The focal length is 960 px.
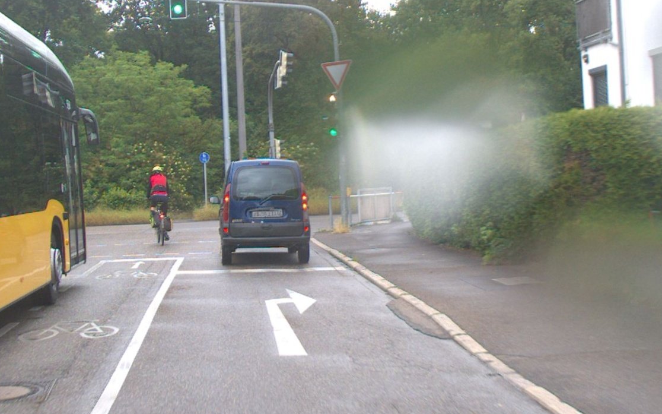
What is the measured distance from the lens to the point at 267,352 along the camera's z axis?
8.64 metres

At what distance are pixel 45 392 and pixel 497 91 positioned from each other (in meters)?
43.3

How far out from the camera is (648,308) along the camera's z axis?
34.0 feet

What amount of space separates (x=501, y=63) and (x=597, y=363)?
163 feet

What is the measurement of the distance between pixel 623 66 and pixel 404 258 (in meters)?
8.07

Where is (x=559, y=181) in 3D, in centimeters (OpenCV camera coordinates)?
(305, -32, 1283)

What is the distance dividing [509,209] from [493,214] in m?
0.69

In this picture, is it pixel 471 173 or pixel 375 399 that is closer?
pixel 375 399

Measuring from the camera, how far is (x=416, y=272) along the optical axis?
14220mm

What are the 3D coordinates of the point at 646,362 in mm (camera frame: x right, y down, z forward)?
(2589, 1214, 7933)

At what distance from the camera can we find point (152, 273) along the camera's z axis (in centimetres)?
1593

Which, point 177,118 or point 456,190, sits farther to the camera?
point 177,118

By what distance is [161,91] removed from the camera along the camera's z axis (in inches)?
1781

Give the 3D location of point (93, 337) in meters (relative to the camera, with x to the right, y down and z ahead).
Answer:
(-2.33, 1.22, 9.41)

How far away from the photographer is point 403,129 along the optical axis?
2006 inches

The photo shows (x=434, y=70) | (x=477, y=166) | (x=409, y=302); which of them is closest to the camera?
(x=409, y=302)

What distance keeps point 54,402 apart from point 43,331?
3.20 m

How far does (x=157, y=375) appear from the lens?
7539 mm

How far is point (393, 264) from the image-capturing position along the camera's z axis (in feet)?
52.3

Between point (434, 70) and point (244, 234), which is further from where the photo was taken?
point (434, 70)

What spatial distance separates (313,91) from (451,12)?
25871 mm

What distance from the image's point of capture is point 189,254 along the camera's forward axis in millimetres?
19681

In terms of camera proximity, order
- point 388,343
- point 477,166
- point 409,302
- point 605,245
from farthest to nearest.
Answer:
point 477,166 > point 605,245 > point 409,302 > point 388,343
